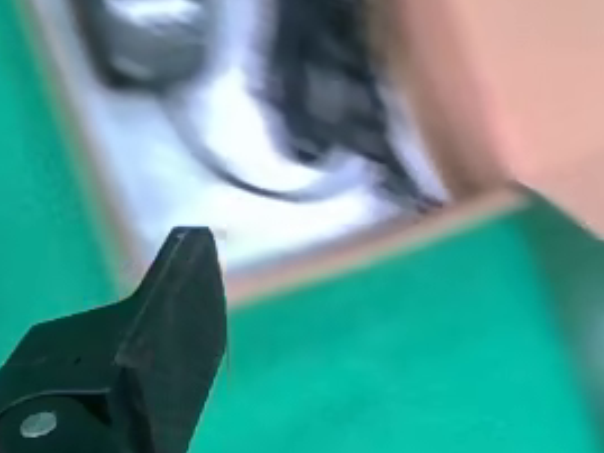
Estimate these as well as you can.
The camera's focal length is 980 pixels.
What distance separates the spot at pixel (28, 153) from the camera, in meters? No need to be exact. Around 0.44 meters.
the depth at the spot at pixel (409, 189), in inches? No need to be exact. Close to 19 inches.
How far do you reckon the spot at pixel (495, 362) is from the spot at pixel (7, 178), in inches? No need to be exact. Just about 10 inches.
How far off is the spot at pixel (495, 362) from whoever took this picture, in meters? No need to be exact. 0.49 meters from the camera.
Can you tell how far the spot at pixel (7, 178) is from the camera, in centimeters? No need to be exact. The spot at pixel (7, 178) sits about 44 centimeters away.
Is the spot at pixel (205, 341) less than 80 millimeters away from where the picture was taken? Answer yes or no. no
